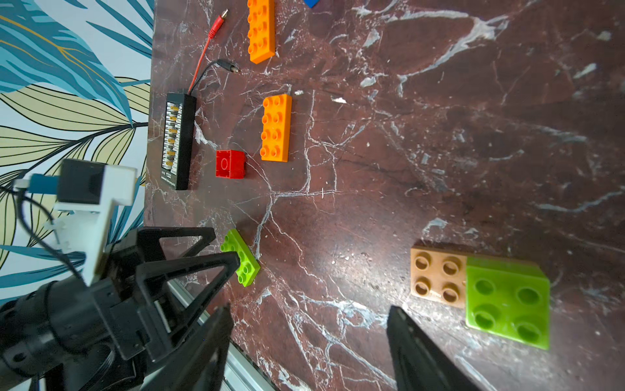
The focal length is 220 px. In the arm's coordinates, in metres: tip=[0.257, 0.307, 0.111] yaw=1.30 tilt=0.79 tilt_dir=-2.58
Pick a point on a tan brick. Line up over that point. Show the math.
Tan brick: at (436, 275)
Spot straight below the gripper: (383, 264)
Gap right in the image ~ 0.038 m
Gap up in the image ~ 0.001 m
Image right, in the arm's axes = (cos(yaw), sin(yaw)) = (cos(1.30), sin(1.30)) = (0.267, 0.964)
Image up, in the arm's axes = (-sin(yaw), cos(yaw)) = (-0.964, 0.267)
Move = gap right * image right + gap up * image up = 0.038 * (0.267, 0.964) + 0.001 * (-0.964, 0.267) = (0.009, 0.037) m
New position = tip + move = (0.257, 0.307) + (0.009, 0.037) = (0.266, 0.344) m
Length of the move = sqrt(0.009**2 + 0.037**2) = 0.038 m
Already lined up (within 0.02 m)? 0.038 >= 0.02, so no
